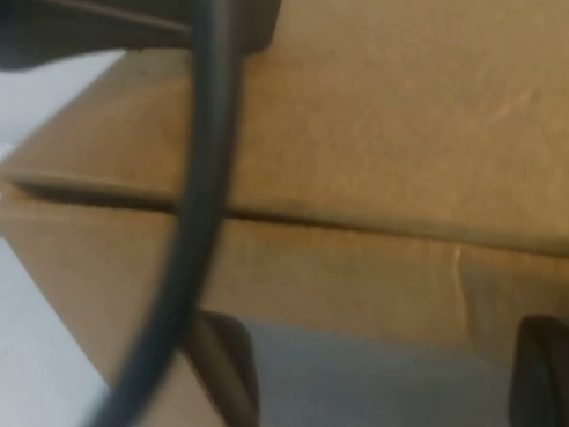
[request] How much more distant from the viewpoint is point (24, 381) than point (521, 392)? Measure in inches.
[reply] Around 17.6 inches deeper.
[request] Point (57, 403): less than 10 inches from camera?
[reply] No.
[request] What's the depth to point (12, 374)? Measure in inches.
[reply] Maybe 22.4 inches.
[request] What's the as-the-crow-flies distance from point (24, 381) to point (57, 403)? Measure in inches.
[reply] Around 2.0 inches.
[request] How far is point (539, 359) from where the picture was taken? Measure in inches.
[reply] Somewhere near 3.7 inches.
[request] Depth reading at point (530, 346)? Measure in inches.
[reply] Maybe 4.1 inches.
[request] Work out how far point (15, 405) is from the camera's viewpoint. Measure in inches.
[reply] I'd estimate 21.2 inches.
